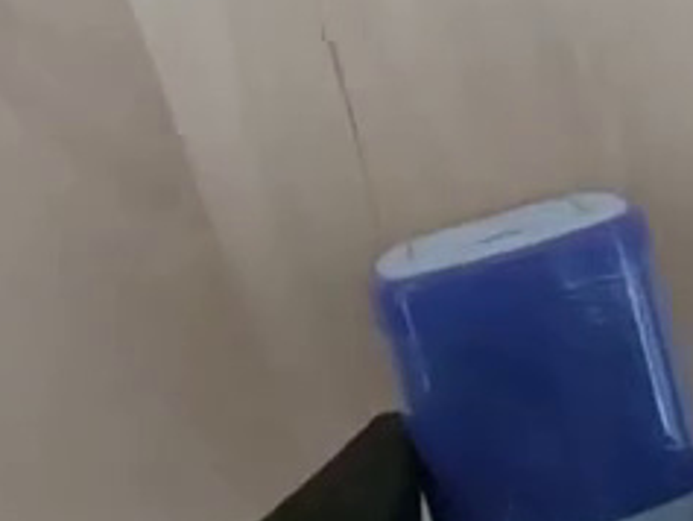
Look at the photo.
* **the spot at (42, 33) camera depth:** 12.4 cm.
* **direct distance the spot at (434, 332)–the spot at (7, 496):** 7.8 cm.
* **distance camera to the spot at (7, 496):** 13.5 cm.
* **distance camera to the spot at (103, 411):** 13.1 cm.
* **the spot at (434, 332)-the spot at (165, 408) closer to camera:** The spot at (434, 332).
